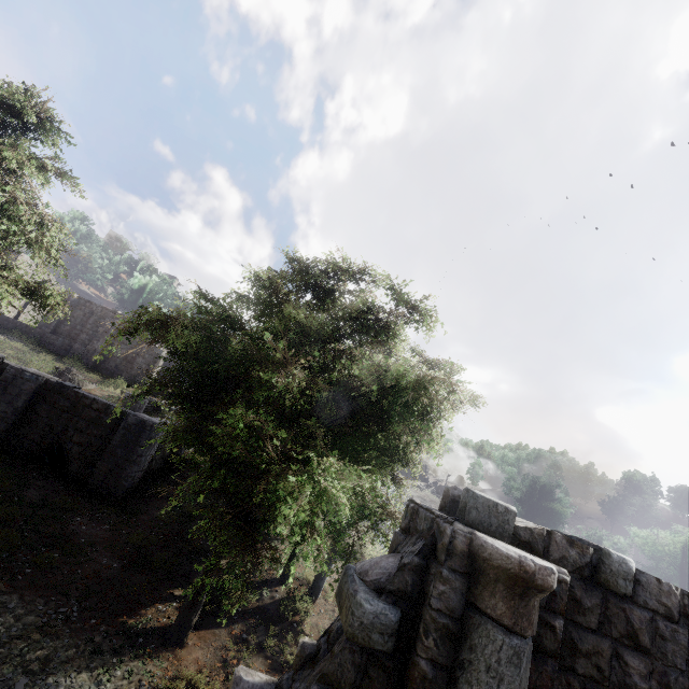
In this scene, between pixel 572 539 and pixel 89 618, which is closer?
pixel 572 539

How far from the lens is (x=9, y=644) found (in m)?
6.80

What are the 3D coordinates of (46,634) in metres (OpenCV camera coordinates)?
(-6.29, 6.13, 7.28)

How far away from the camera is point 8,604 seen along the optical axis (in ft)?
24.8

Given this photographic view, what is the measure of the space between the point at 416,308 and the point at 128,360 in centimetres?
3416

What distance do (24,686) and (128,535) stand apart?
521 cm

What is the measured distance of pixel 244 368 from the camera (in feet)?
21.4

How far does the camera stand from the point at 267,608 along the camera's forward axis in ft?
33.7

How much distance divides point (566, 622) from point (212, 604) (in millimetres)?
9940

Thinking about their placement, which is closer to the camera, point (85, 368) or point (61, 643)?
point (61, 643)

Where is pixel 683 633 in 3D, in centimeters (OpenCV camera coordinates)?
(354, 303, 361)

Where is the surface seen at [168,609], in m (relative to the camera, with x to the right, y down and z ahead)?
(-4.65, 7.02, 9.11)

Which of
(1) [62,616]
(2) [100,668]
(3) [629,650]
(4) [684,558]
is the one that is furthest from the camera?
(4) [684,558]

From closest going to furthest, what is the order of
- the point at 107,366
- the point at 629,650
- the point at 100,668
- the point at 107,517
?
the point at 629,650, the point at 100,668, the point at 107,517, the point at 107,366

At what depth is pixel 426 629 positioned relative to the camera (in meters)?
3.05

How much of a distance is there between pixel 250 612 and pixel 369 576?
887cm

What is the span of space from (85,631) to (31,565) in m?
2.48

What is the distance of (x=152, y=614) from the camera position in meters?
8.83

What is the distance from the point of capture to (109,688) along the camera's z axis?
6.78 meters

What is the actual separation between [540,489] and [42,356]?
230ft

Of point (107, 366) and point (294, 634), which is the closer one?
point (294, 634)

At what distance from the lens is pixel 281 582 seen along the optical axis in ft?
37.4

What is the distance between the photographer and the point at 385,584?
11.4 ft
